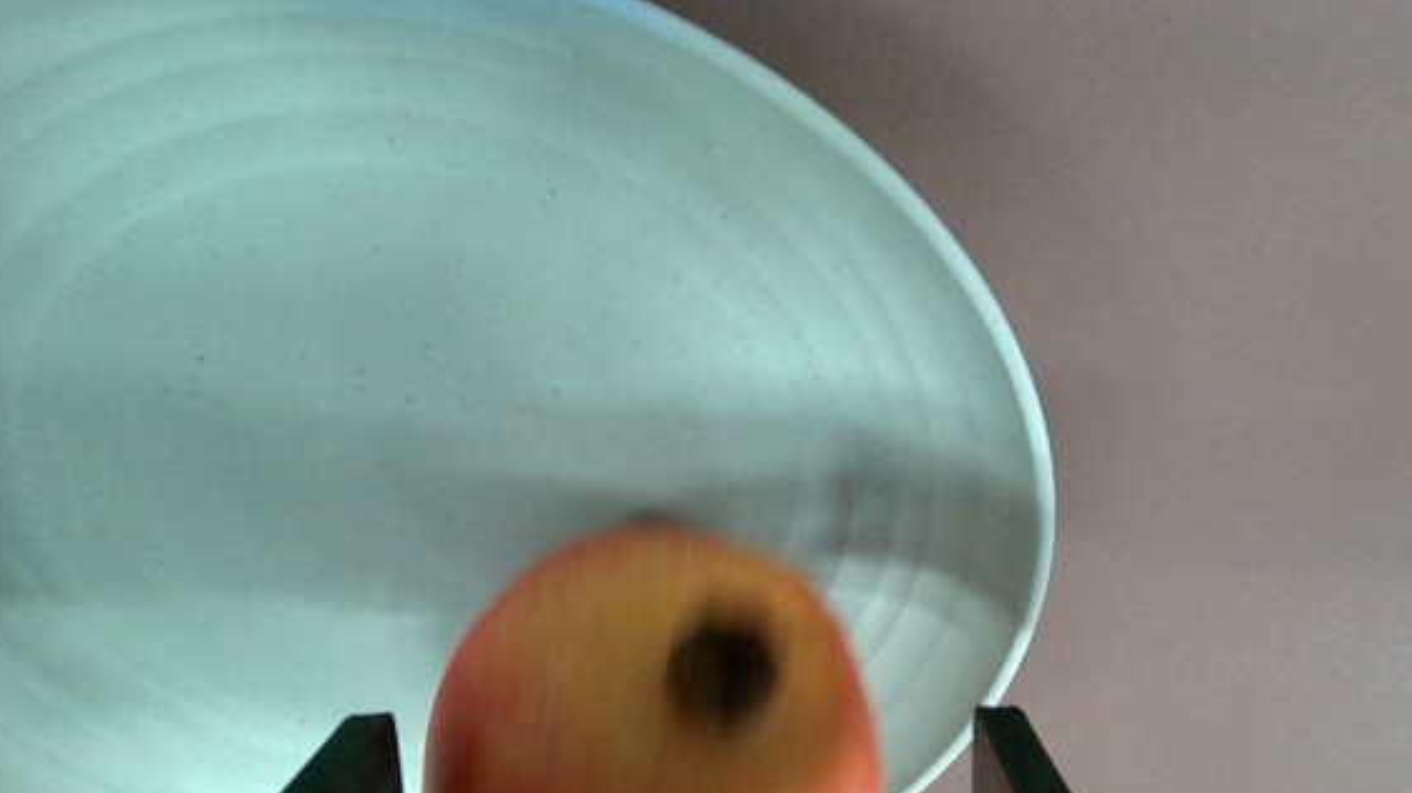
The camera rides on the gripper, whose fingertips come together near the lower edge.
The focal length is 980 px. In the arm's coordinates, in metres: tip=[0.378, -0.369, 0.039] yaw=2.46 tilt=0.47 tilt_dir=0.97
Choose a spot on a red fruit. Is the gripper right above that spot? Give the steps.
Red fruit: pixel (658, 753)
Spot straight below the gripper: (689, 758)
Offset right in the image ≈ -0.004 m
Offset up in the image ≈ 0.016 m
Image right, in the arm's axes = (cos(yaw), sin(yaw)) = (cos(2.46), sin(2.46)) = (-0.777, 0.630)
Image up, in the arm's axes = (-sin(yaw), cos(yaw)) = (-0.630, -0.777)
Move = offset right × image right + offset up × image up = -0.004 × (-0.777, 0.630) + 0.016 × (-0.630, -0.777) = (-0.007, -0.015) m
Target = tip + move = (0.378, -0.369) + (-0.007, -0.015) = (0.371, -0.384) m
Distance to move = √((-0.007)² + (-0.015)²) = 0.017 m
Lined up (within 0.02 m)? 0.017 < 0.02, so yes
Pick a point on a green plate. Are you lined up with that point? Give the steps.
Green plate: pixel (273, 348)
Spot straight below the gripper: (689, 758)
Offset right in the image ≈ -0.066 m
Offset up in the image ≈ 0.061 m
Image right, in the arm's axes = (cos(yaw), sin(yaw)) = (cos(2.46), sin(2.46)) = (-0.777, 0.630)
Image up, in the arm's axes = (-sin(yaw), cos(yaw)) = (-0.630, -0.777)
Move = offset right × image right + offset up × image up = -0.066 × (-0.777, 0.630) + 0.061 × (-0.630, -0.777) = (0.013, -0.089) m
Target = tip + move = (0.378, -0.369) + (0.013, -0.089) = (0.391, -0.458) m
Distance to move = √(0.013² + (-0.089)²) = 0.090 m
Lined up (within 0.02 m)? 0.090 ≥ 0.02, so no
